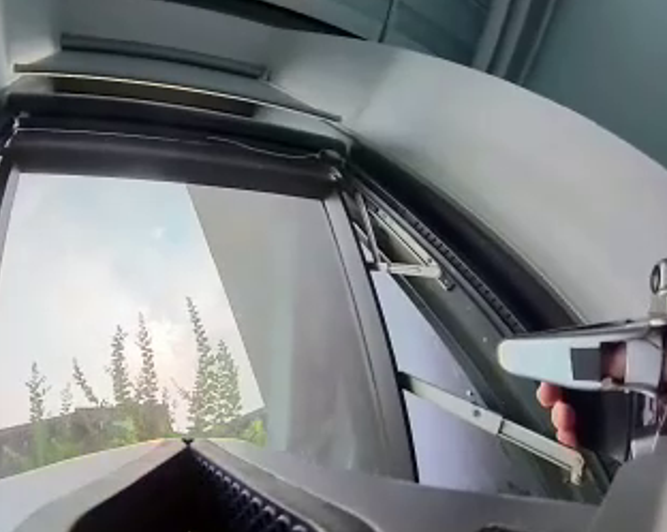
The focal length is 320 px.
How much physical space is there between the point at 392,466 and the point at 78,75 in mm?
914

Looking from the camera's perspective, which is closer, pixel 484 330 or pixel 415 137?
pixel 484 330

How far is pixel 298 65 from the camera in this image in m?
0.997

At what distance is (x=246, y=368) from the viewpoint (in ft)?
1.559

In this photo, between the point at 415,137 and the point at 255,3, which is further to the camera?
the point at 255,3

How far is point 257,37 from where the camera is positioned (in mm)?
1086

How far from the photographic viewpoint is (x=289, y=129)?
657 millimetres

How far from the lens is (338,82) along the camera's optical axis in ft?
2.777

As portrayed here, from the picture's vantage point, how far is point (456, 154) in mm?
605

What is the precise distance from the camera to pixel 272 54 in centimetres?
113.3

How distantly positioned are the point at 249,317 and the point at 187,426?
20.3 cm

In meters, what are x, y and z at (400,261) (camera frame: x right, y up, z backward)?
(0.126, 0.008, -0.645)

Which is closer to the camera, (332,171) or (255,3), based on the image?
(332,171)

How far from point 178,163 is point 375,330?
0.479m

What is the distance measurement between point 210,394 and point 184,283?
181 mm

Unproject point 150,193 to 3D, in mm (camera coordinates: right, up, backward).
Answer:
(-316, 138, -509)

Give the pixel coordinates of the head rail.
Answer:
(169, 92)

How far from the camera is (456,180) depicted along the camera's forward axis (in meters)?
0.606
